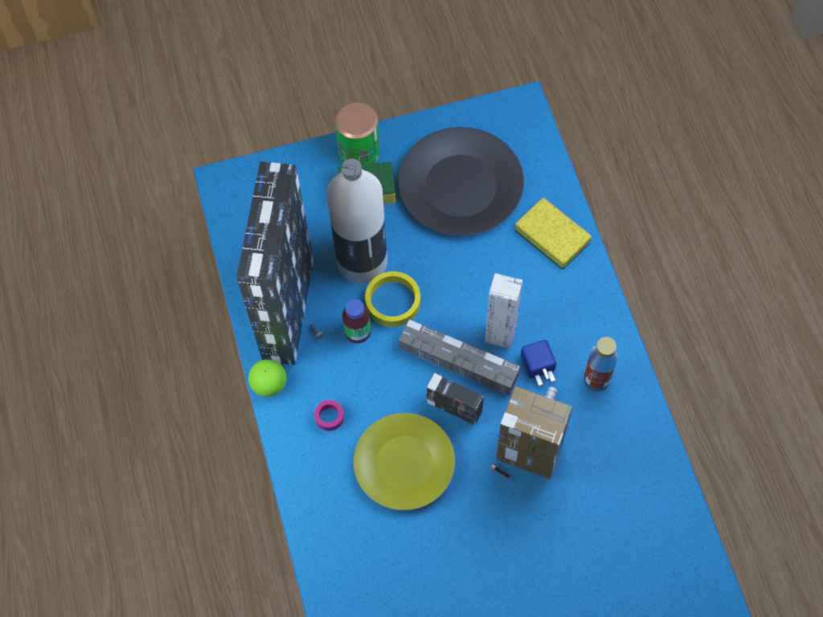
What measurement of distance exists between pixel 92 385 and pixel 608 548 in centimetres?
136.2

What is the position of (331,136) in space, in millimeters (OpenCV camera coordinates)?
(-145, -311, 2394)

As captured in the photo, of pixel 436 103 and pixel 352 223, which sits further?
pixel 436 103

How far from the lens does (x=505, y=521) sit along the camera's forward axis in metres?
2.087

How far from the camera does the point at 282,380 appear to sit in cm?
215.0

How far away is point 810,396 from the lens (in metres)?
2.906

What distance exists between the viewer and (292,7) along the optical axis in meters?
3.377

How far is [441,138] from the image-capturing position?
7.771ft

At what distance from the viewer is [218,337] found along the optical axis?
299.1cm

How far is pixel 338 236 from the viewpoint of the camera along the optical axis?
213.8cm

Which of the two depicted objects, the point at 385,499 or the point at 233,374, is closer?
the point at 385,499

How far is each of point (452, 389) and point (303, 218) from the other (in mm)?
363

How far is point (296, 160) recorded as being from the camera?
93.47 inches

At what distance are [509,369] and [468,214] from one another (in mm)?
315

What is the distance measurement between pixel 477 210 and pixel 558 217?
0.142 meters

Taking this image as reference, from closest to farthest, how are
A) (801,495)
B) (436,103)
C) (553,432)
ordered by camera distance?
(553,432)
(801,495)
(436,103)

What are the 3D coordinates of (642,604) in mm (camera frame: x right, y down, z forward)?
(354, 454, 2028)
